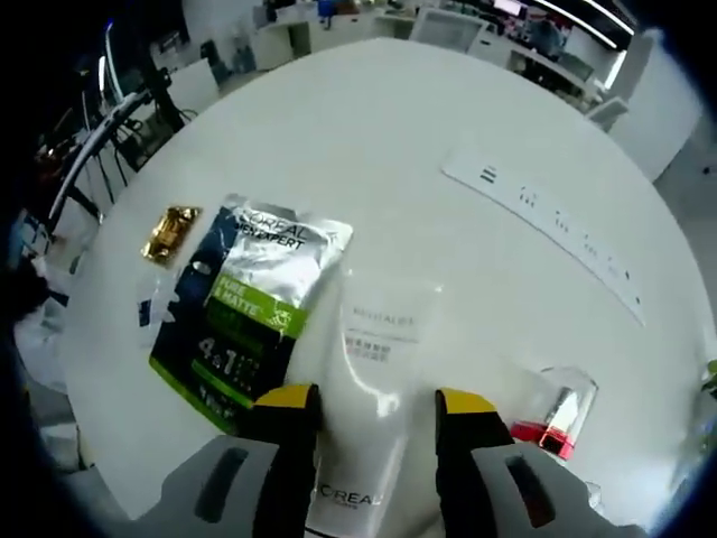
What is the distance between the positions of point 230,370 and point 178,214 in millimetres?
167

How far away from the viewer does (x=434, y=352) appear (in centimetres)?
13.0

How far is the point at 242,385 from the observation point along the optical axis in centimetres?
11.8

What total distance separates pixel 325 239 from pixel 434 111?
219 mm

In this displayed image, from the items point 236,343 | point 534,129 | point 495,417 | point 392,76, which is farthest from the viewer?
point 392,76

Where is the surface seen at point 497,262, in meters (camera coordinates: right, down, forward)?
(0.089, -0.012, 0.152)

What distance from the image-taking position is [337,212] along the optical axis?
165 millimetres

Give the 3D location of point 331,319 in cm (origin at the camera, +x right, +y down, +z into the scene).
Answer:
(-2.5, 2.4, 13.7)

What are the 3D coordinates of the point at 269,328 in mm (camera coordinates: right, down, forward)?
(-62, 29, 130)

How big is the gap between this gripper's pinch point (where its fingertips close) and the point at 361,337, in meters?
0.029

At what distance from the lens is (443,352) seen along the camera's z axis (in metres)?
0.130

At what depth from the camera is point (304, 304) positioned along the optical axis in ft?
0.448

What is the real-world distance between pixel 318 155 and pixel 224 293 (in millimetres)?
144

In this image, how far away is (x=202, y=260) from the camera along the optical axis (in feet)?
0.487

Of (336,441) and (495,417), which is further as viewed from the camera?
(336,441)

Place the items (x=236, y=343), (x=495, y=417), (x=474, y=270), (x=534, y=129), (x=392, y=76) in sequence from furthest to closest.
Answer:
1. (x=392, y=76)
2. (x=534, y=129)
3. (x=474, y=270)
4. (x=236, y=343)
5. (x=495, y=417)

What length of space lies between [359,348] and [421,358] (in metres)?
0.037

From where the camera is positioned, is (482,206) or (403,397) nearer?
(403,397)

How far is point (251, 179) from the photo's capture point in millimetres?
181

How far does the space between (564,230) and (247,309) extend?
0.269 m

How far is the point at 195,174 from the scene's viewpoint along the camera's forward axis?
194 mm

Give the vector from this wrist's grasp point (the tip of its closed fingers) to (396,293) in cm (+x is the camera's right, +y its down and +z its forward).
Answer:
(0.3, -4.7, 1.6)

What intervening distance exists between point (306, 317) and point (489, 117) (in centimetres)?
32.3

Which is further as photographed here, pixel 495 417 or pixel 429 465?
pixel 429 465

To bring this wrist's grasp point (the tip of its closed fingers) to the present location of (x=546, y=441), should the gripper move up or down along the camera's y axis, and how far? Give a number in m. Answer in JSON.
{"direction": "down", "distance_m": 0.027}

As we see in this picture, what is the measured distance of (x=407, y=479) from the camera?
0.101m

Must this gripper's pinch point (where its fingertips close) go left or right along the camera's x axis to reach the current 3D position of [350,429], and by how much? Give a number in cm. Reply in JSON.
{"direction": "left", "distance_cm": 2.4}
